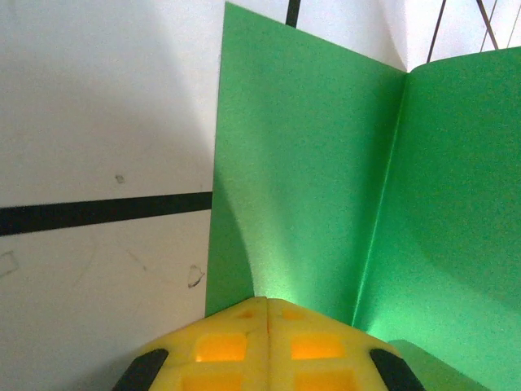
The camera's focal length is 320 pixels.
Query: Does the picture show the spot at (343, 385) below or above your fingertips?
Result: Below.
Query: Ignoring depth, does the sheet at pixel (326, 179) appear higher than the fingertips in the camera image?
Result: Yes.
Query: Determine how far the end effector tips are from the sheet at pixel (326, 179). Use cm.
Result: About 4.4 cm.
